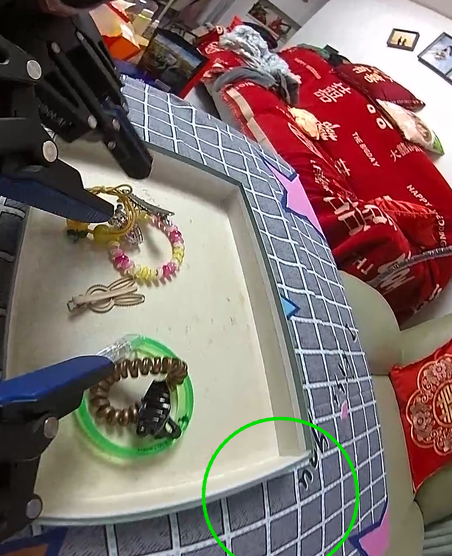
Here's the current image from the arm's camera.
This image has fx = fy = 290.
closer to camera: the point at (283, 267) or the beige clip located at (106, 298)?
beige clip located at (106, 298)
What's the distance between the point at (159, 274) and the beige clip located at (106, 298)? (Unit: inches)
1.9
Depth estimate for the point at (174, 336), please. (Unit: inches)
8.2
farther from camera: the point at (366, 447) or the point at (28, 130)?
point at (366, 447)
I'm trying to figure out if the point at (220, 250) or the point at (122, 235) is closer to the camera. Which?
point at (122, 235)
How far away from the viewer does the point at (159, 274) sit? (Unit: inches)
8.6
